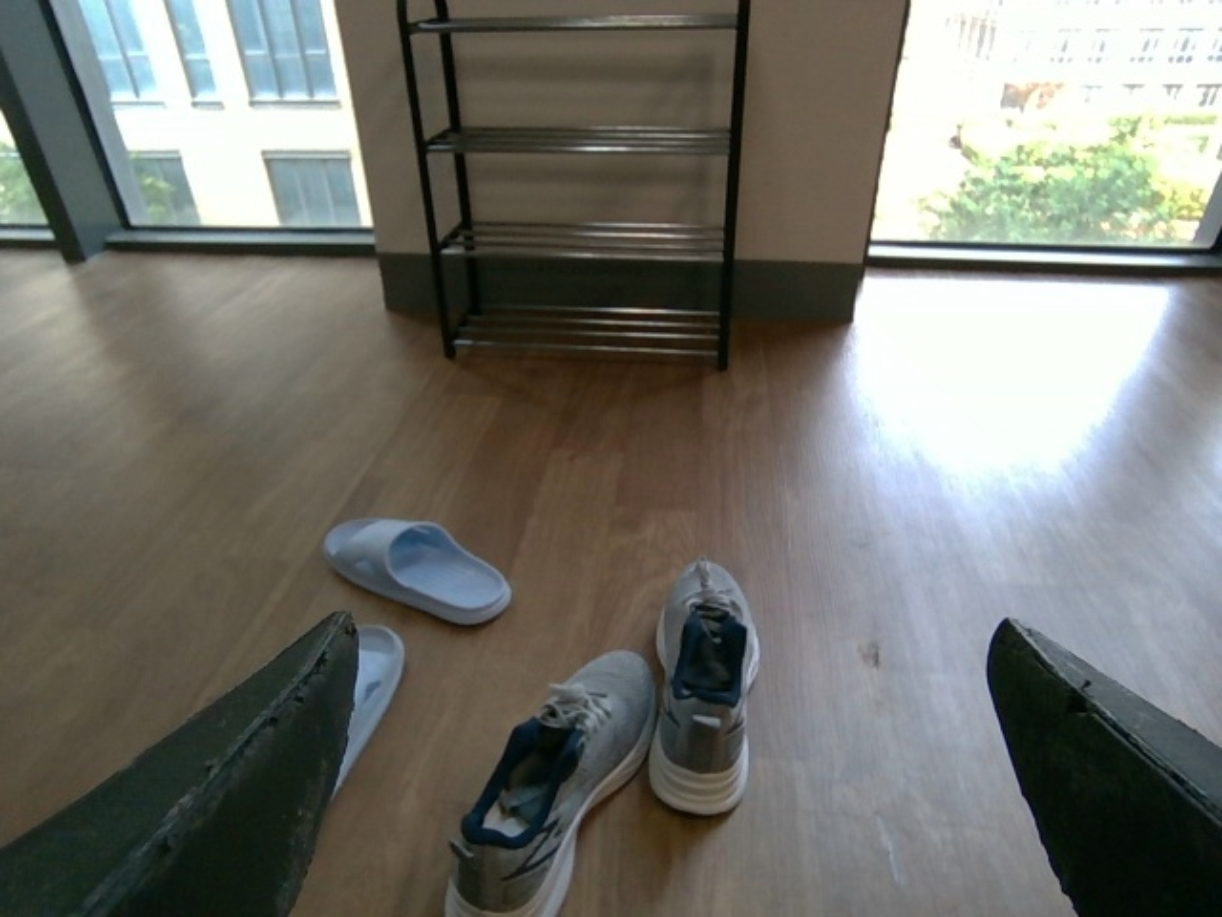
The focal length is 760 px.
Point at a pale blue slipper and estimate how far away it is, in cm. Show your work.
Position in the image: (409, 562)
Edge pixels: (405, 602), (434, 523)
Apparent span = √((434 - 405)² + (602 - 523)²) = 84 px
True span ≈ 9.2 cm
Distance from the camera = focal length · true span / apparent span = 760 · 9.2 / 84 = 83.2 cm
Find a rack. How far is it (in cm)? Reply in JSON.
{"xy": [690, 325], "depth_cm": 147.5}
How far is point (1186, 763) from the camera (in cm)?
7.2
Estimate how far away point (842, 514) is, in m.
0.957
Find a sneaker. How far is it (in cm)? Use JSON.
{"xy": [707, 629], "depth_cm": 63.8}
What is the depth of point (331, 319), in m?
1.529
